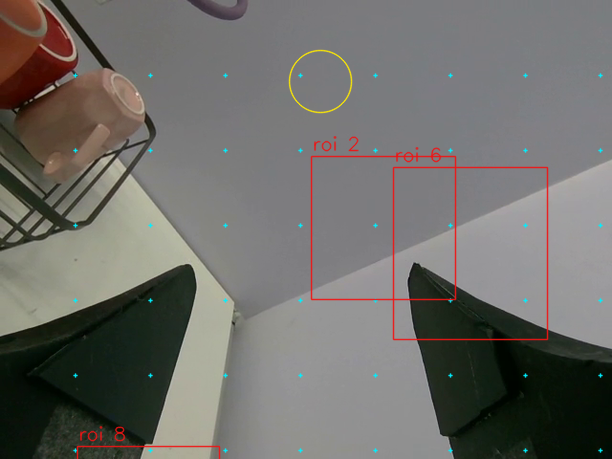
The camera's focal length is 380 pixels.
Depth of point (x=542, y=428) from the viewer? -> The camera is 6.4 cm from point (x=542, y=428).
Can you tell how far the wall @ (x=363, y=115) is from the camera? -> Maybe 57.0 cm.
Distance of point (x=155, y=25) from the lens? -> About 49.6 cm.
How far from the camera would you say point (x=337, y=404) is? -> I'd say 51.9 cm.
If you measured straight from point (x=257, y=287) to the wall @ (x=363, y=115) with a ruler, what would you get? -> I'd say 37.6 cm.
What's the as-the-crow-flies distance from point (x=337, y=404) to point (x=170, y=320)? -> Close to 45.4 cm.
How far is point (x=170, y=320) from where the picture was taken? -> Point (x=170, y=320) sits about 12.7 cm away.
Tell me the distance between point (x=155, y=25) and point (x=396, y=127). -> Roughly 36.8 cm.
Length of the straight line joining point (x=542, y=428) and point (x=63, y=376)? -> About 9.0 cm apart.
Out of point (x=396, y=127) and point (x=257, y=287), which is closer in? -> It looks like point (x=396, y=127) is nearer.
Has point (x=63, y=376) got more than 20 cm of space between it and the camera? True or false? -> false
